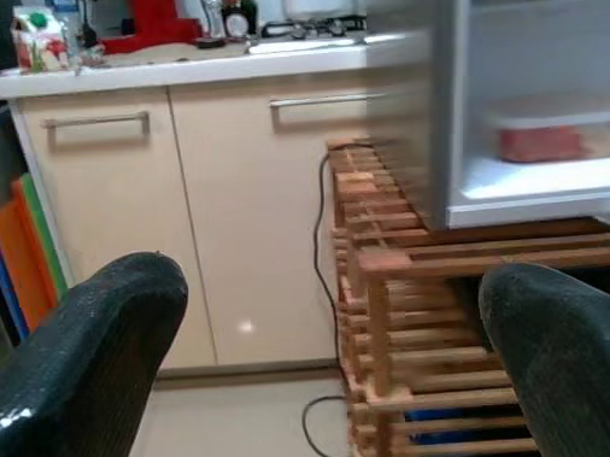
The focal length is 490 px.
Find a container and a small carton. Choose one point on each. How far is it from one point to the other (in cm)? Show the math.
Container: at (545, 127), depth ≈ 58.0 cm
Small carton: at (39, 36), depth ≈ 88.2 cm
Gap in the image plane ≈ 80.2 cm
Depth gap = 88.2 − 58.0 = 30.2 cm
Total distance = √(gap in the image plane² + depth gap²) = √(80.2² + 30.2²) = 85.7 cm
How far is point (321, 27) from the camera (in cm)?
102.7
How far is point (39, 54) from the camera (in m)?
0.892
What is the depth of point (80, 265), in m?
1.059
